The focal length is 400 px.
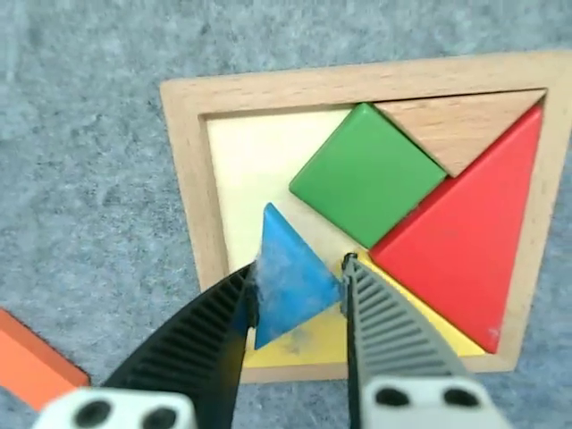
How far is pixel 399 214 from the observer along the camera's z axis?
13.0 cm

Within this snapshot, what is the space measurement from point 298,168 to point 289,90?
1.03 inches

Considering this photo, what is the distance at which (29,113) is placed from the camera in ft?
0.422

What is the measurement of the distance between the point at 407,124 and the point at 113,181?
3.83 inches

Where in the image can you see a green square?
(366,174)

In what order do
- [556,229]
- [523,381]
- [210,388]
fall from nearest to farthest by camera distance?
[210,388], [556,229], [523,381]

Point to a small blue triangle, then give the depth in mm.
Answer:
[295,281], 115 mm

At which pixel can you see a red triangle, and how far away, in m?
[465, 242], 0.134 m

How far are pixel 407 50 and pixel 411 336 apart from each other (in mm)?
81

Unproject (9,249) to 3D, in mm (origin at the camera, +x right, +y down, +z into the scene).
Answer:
(-103, 13, 150)

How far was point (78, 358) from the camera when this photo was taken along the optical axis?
0.172 meters

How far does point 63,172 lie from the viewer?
137mm

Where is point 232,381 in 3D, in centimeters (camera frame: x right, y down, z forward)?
(-1.4, 4.2, 10.4)

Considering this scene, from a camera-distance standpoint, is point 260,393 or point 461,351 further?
point 260,393

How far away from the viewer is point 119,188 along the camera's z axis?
13.9 centimetres

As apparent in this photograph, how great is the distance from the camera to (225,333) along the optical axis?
10.0 centimetres

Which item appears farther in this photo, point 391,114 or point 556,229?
point 556,229

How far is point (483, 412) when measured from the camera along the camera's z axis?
7.0 centimetres

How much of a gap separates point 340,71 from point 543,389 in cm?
15.9

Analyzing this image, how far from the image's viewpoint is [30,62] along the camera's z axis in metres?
0.122
